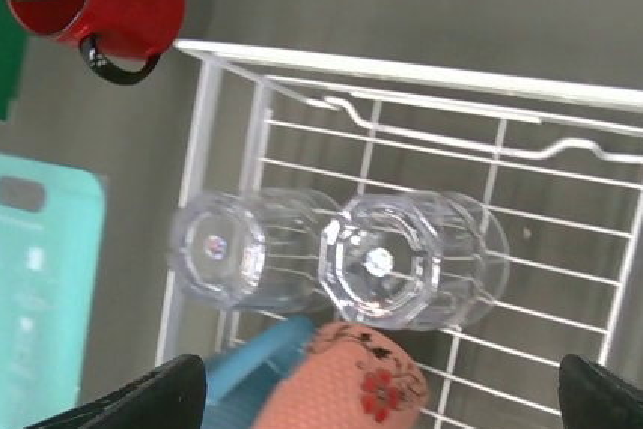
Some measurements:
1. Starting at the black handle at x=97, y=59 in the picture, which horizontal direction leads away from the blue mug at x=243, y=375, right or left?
left
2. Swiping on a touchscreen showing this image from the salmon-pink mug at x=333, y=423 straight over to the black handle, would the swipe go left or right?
left
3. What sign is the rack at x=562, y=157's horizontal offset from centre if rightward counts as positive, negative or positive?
positive
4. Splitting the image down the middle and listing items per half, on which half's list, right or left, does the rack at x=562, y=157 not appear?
left
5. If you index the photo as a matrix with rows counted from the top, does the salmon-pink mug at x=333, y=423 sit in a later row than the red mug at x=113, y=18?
yes
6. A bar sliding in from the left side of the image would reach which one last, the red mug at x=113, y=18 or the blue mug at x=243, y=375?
the blue mug
